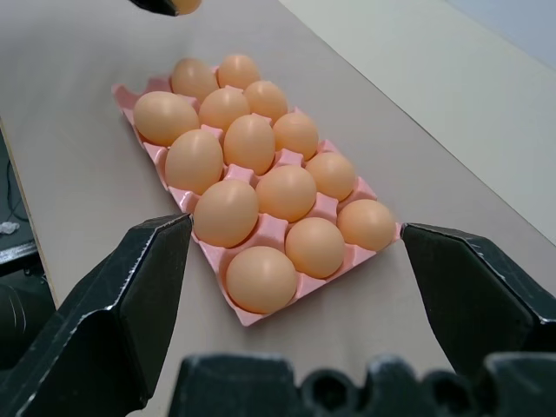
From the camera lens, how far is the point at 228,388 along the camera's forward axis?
4.5 cm

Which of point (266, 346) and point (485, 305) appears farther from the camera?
point (266, 346)

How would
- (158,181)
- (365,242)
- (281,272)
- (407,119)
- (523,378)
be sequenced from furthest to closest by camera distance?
(407,119)
(158,181)
(365,242)
(281,272)
(523,378)

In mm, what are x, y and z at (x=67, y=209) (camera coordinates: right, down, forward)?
(-144, 1, 237)

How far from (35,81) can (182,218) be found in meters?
0.316

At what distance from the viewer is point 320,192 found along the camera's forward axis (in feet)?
0.808

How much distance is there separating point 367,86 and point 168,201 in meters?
0.299

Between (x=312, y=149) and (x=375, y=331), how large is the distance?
5.51 inches

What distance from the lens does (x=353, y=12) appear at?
1.895 feet

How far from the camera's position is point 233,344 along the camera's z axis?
0.201 meters

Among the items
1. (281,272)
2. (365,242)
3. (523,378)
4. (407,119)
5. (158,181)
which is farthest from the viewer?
(407,119)

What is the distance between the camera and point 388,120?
0.388 m

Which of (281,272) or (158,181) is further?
(158,181)

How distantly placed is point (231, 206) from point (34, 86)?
0.793ft

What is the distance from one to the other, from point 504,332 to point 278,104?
0.840ft

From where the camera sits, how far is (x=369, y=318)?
0.228m

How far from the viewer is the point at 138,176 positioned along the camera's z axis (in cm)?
26.8

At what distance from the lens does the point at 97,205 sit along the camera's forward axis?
244 millimetres

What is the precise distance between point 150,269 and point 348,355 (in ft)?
0.577

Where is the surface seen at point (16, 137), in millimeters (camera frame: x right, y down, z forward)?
(-203, -55, 268)

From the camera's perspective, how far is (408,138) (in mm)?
374

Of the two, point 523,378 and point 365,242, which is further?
point 365,242

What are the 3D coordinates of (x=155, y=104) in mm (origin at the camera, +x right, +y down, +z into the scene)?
(-84, -74, 244)
